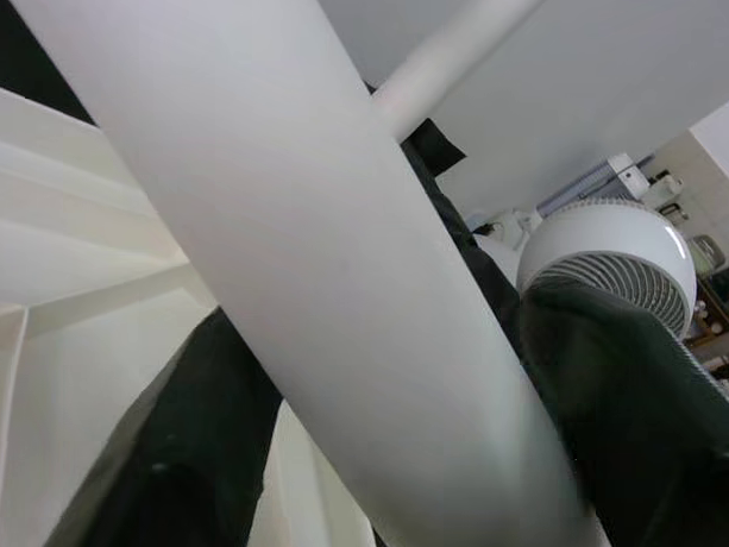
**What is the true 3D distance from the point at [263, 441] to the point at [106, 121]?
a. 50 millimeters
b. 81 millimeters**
a

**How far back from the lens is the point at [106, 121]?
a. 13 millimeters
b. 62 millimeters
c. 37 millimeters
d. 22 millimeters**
b

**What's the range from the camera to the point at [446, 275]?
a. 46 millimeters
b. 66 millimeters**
b

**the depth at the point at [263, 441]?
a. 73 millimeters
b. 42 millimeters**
a

